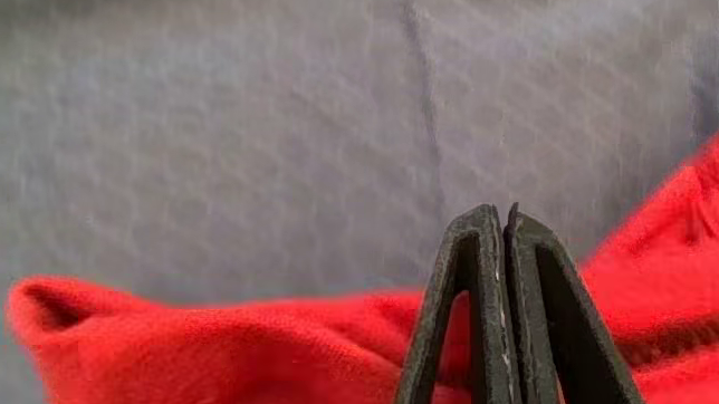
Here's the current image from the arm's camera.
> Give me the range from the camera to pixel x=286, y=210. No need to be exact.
about 14 cm
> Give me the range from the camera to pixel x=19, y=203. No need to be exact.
about 13 cm
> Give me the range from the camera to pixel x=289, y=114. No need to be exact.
about 14 cm
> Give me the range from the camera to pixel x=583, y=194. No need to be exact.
about 14 cm
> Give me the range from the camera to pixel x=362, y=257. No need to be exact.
about 14 cm
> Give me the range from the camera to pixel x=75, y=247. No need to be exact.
about 13 cm
